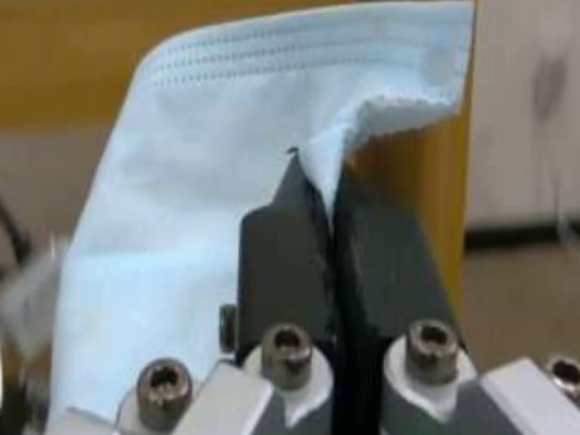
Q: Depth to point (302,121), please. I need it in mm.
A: 138 mm
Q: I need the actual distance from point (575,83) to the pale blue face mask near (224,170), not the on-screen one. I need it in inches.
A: 68.3 in
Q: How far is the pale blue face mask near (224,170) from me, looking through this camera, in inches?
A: 5.4 in
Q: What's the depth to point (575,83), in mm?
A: 1663 mm
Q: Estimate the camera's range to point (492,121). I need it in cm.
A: 162.4 cm
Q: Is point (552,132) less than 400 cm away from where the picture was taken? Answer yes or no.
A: Yes
